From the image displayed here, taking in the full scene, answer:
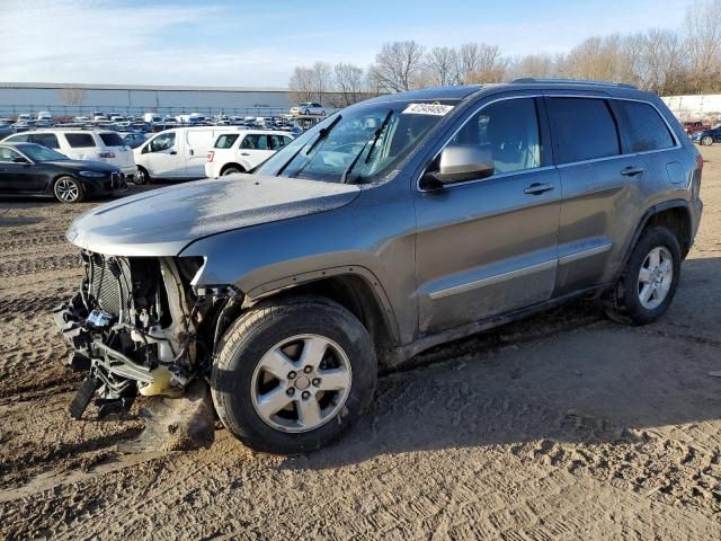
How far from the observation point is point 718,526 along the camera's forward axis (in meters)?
2.63

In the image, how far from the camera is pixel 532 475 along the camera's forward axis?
9.98ft

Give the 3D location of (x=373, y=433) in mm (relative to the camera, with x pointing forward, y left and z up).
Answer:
(3438, -74, -932)

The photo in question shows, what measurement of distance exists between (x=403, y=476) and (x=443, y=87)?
2.75m

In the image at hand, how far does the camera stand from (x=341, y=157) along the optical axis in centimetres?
394

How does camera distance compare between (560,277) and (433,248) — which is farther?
(560,277)

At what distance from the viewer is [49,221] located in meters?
11.2

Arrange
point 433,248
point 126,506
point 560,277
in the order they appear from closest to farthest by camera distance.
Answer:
1. point 126,506
2. point 433,248
3. point 560,277

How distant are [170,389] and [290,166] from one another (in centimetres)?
188

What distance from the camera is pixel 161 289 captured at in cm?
315

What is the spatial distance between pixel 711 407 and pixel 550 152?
6.36 ft

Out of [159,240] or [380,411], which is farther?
[380,411]

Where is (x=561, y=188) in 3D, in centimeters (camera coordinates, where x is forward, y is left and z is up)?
(415, -139, 57)

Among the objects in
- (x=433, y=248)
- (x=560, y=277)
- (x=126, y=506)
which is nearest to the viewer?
(x=126, y=506)

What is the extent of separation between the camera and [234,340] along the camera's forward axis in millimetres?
2967

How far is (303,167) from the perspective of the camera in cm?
415

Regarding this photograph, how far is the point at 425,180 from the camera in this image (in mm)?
3514

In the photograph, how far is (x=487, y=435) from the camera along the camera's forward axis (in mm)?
3396

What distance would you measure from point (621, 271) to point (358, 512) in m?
3.12

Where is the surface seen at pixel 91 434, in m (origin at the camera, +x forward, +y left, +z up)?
(3.45, 1.55, -0.94)

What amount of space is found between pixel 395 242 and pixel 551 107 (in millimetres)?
1839

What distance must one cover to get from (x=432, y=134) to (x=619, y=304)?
93.5 inches

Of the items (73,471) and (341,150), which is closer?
(73,471)
